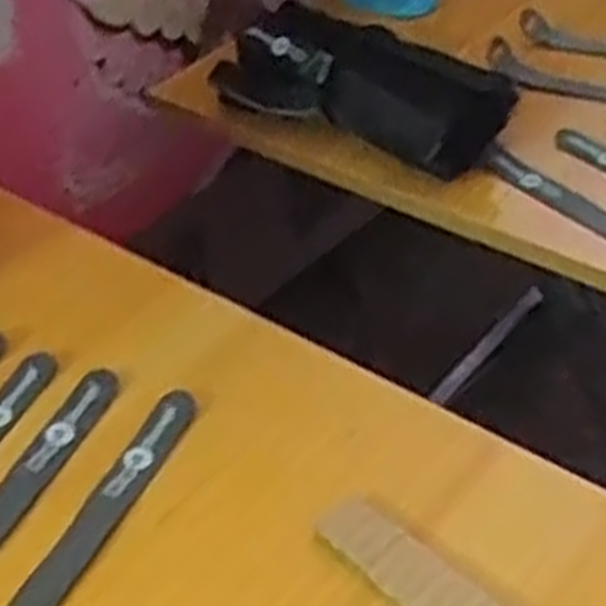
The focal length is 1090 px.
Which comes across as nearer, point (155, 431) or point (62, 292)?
point (155, 431)

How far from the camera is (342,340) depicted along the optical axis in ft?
4.722

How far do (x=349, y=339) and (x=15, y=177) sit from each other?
694mm

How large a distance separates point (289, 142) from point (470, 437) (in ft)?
1.101

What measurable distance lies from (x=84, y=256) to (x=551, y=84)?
0.388m

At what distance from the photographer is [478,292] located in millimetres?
1299

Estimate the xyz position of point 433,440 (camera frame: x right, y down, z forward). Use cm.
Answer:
(5.9, 6.2, 49.8)

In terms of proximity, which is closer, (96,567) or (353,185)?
(96,567)

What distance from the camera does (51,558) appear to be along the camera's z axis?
0.462 meters

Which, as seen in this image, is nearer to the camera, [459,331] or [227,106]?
[227,106]

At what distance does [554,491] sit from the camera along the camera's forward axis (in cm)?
47.7

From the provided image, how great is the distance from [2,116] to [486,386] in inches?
23.27

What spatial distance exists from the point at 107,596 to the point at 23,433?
98 mm

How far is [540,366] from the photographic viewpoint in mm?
1094

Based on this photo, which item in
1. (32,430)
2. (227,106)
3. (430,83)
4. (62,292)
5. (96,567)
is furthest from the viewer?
(227,106)

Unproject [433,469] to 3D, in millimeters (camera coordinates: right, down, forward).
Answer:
(57, 73, 487)

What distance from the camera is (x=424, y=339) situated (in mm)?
1396

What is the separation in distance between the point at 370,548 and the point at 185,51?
1.895 feet

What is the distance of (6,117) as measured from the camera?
790 mm

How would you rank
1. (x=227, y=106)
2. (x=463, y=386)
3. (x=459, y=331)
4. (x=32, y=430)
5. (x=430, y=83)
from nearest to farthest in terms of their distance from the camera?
(x=32, y=430) → (x=430, y=83) → (x=227, y=106) → (x=463, y=386) → (x=459, y=331)

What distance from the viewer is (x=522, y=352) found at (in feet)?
3.601

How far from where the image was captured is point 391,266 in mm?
1350

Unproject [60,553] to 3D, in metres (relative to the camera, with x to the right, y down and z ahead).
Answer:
(-0.103, 0.105, 0.465)
